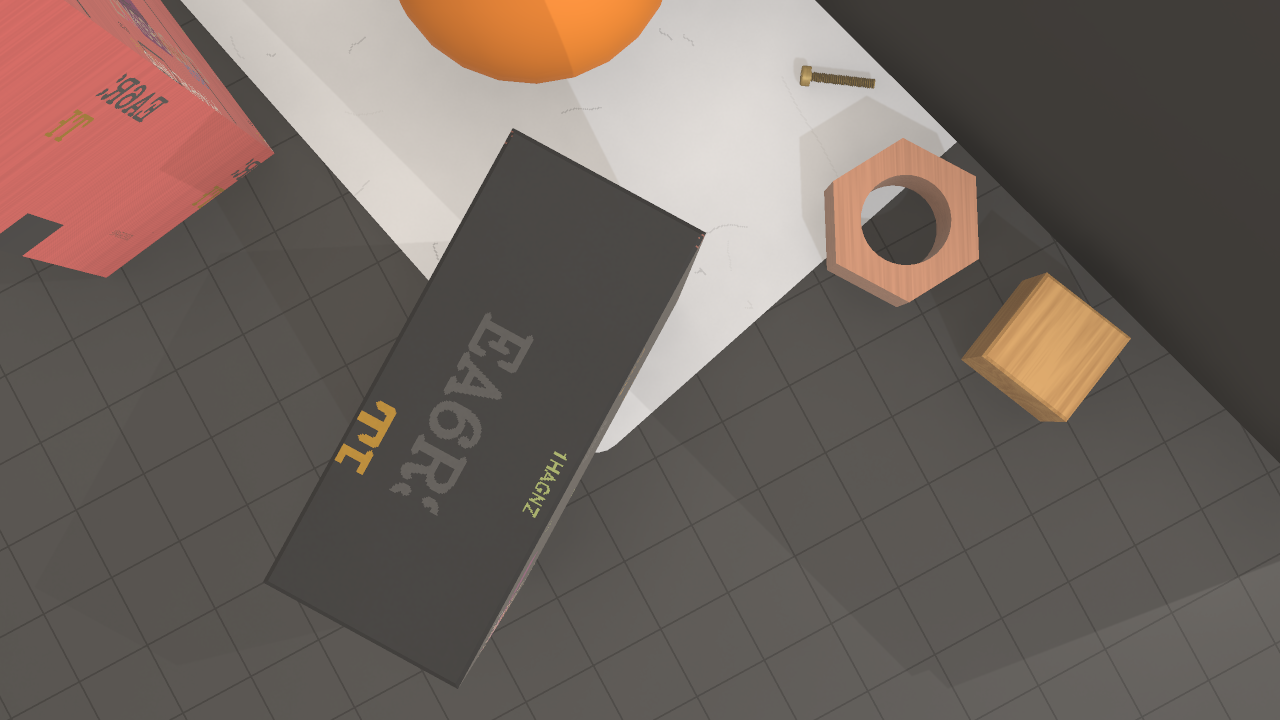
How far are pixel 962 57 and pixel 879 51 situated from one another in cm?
5.2

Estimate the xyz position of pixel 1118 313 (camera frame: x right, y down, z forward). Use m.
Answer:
(0.135, -0.013, 0.446)

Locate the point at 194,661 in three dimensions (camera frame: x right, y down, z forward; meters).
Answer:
(-0.124, 0.084, 0.441)

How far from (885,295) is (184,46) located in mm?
200

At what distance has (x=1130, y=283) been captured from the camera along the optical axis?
423 millimetres

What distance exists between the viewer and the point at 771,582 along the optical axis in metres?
0.443

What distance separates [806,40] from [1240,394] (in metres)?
0.153

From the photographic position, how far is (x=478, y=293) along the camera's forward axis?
10.81 inches

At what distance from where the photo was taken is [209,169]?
16.51 inches

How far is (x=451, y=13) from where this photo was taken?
0.390 meters

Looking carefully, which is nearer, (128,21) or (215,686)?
(128,21)

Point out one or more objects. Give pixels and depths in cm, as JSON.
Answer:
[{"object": "bolt", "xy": [833, 79], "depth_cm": 44.3}, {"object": "box", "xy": [487, 409], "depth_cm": 27.4}]

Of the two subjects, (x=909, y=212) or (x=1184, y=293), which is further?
(x=909, y=212)

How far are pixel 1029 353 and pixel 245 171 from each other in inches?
8.68

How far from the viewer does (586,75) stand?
44.7 centimetres

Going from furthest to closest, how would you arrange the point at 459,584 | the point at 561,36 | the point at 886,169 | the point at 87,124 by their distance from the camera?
the point at 886,169 → the point at 561,36 → the point at 87,124 → the point at 459,584

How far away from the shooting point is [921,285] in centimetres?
42.5

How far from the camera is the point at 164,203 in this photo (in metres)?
0.420
